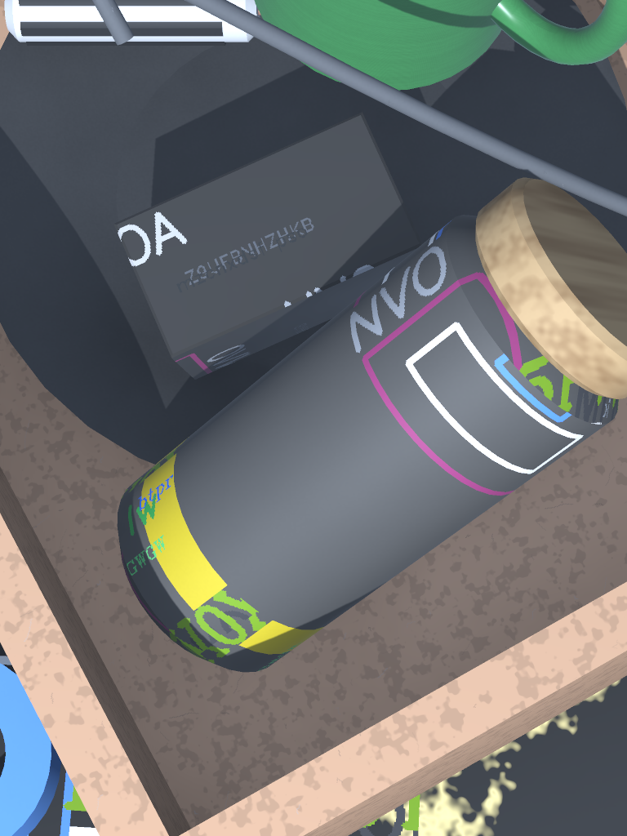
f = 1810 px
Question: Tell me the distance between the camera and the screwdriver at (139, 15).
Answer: Seen from the camera, the screwdriver at (139, 15) lies at a depth of 53.2 cm.

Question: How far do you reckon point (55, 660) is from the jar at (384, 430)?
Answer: The distance of point (55, 660) from the jar at (384, 430) is about 9.2 cm.

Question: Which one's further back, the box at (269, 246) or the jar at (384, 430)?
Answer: Of the pair the box at (269, 246) and the jar at (384, 430), the one farther out is the box.

